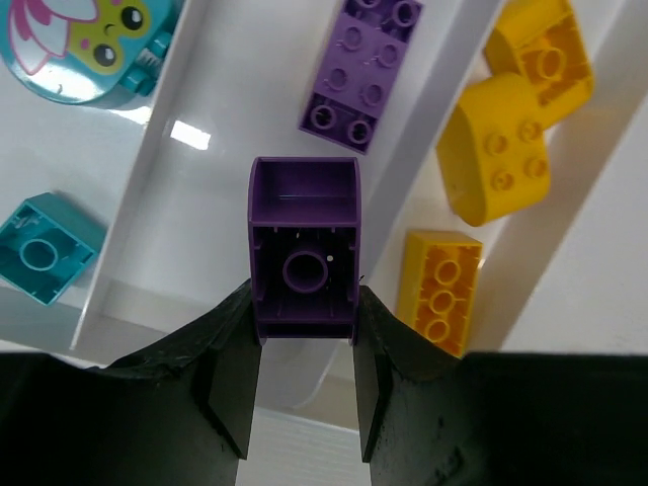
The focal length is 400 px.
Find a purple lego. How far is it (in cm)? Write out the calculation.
Pixel: (302, 199)
Edge pixels: (304, 158), (304, 336)
Size in the image = 336 - 158 = 178 px
Physical size ~ 5.6 cm
Depth = focal length * physical size / size in the image = 400 * 5.6 / 178 = 12.6 cm
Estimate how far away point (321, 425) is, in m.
0.185
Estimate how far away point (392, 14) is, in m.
0.156
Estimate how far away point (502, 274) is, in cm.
20.8
